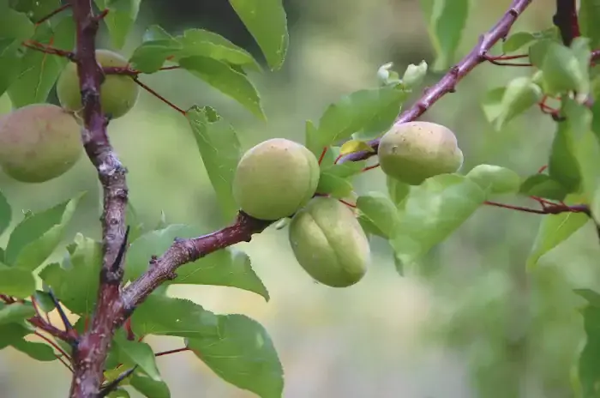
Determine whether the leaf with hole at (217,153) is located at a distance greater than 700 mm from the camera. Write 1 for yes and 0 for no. 0
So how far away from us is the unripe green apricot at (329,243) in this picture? 459 mm
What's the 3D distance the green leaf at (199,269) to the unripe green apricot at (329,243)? 62 mm
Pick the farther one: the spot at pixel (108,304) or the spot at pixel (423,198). the spot at pixel (423,198)
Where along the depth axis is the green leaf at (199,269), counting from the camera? 445 mm
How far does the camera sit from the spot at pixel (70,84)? 481 mm
